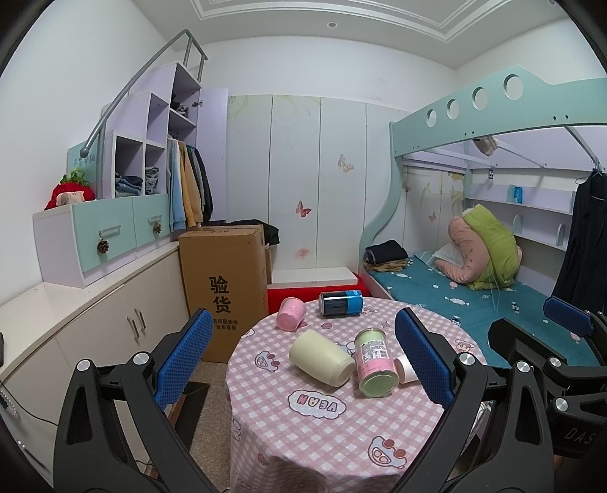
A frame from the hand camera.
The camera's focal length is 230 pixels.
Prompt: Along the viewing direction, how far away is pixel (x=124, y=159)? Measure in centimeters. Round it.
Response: 89

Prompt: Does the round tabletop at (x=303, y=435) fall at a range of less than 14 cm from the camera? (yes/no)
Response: No.

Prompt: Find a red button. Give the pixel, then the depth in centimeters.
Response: Red button not visible.

